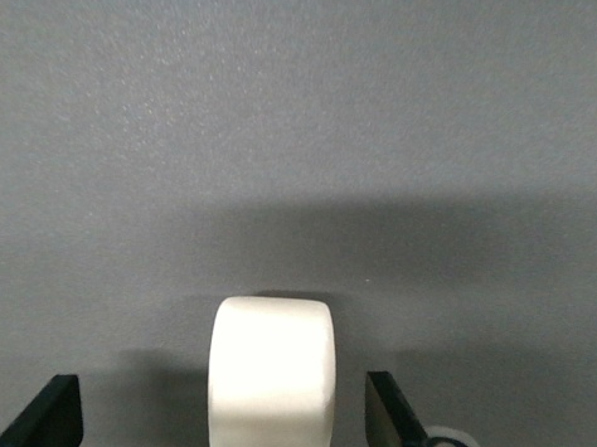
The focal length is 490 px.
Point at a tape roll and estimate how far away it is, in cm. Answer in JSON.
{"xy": [272, 411], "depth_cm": 13.7}
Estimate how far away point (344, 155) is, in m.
0.162
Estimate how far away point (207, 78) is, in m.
0.163
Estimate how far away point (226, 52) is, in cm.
16.2
